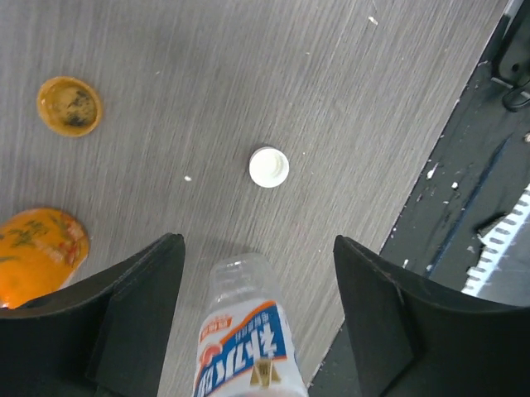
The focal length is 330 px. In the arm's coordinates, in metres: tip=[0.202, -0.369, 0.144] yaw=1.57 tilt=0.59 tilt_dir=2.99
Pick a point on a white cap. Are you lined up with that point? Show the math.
White cap: at (269, 163)
Spot straight below the gripper: (244, 177)
Offset right in the image ≈ 0.019 m
Offset up in the image ≈ 0.014 m
Image right, in the arm's axes = (cos(yaw), sin(yaw)) = (cos(1.57), sin(1.57)) = (0.001, 1.000)
Image up, in the arm's axes = (-sin(yaw), cos(yaw)) = (-1.000, 0.001)
Move = offset right × image right + offset up × image up = 0.019 × (0.001, 1.000) + 0.014 × (-1.000, 0.001) = (-0.014, 0.019) m
Goal = tip + move = (0.202, -0.369) + (-0.014, 0.019) = (0.188, -0.350) m
Distance to move = √((-0.014)² + 0.019²) = 0.024 m
Lined up (within 0.02 m)? 0.024 ≥ 0.02, so no
